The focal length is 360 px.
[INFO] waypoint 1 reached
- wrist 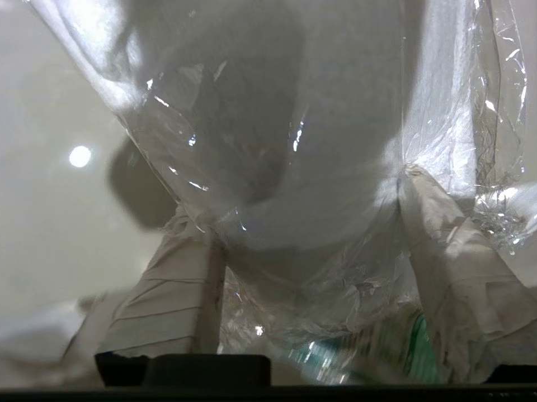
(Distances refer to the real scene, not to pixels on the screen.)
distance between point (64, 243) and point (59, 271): 44 mm.
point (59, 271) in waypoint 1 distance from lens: 421 mm.
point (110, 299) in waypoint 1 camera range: 428 mm.
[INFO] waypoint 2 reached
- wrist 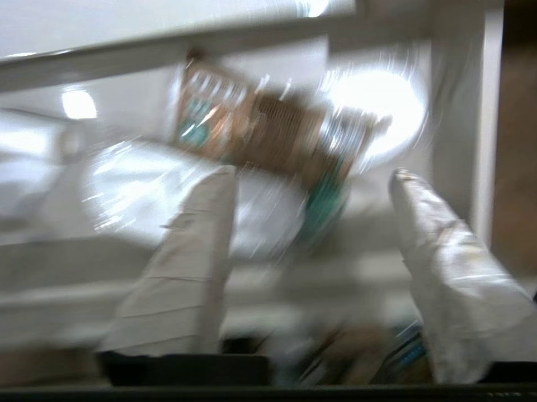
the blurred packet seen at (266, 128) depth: 426 mm.
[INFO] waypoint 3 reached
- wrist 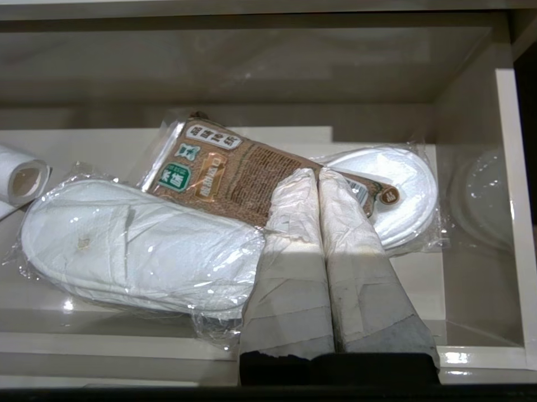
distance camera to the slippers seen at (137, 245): 331 mm.
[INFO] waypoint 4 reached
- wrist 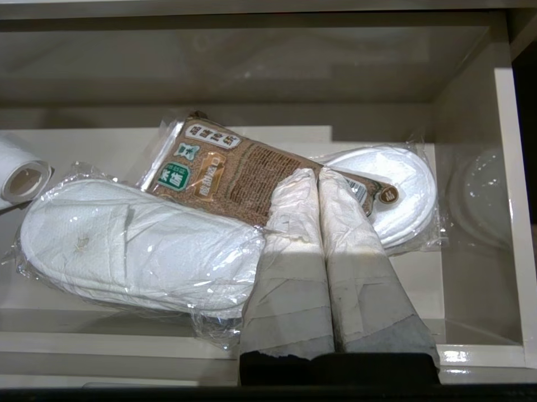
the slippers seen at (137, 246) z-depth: 331 mm.
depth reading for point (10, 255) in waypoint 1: 416 mm.
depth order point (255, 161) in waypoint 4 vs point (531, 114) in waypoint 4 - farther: Point (531, 114) in waypoint 4.
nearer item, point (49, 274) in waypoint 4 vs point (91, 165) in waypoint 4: Point (49, 274) in waypoint 4.
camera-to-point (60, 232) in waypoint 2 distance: 577 mm.
